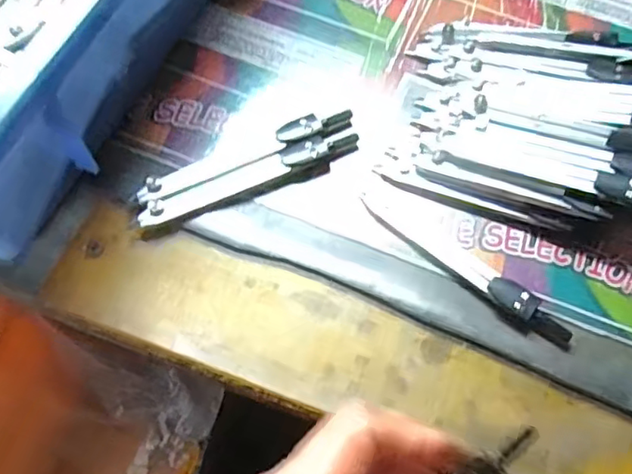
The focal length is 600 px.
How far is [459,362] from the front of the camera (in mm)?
255

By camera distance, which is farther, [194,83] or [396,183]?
[194,83]

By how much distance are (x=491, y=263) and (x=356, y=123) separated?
0.100 m

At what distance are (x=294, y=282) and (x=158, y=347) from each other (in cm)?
6.5

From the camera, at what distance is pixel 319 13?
1.146 ft

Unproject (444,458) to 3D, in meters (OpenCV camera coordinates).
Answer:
(0.044, 0.076, 0.198)

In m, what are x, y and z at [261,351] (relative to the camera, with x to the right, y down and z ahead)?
(-0.023, 0.050, 0.260)

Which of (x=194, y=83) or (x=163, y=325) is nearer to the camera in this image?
(x=163, y=325)

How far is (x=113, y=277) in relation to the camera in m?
0.281

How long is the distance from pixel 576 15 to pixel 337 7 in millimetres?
138

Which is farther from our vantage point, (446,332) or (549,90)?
(549,90)

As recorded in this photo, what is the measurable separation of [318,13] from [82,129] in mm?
149

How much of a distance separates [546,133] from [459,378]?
0.408 feet

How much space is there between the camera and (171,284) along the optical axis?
0.278 metres

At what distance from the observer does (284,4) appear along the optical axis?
35.4 centimetres

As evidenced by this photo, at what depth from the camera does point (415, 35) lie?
339 mm

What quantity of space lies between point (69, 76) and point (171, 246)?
0.083 metres

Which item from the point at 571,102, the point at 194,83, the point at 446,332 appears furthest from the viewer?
the point at 194,83

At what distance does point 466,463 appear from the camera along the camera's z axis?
201mm

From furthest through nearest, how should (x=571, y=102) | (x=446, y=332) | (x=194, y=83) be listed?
(x=194, y=83) → (x=571, y=102) → (x=446, y=332)

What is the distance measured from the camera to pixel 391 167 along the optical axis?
297 mm

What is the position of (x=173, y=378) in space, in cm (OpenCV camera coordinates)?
(-13.2, 13.3, 56.2)

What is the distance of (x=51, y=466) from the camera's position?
1.616 feet
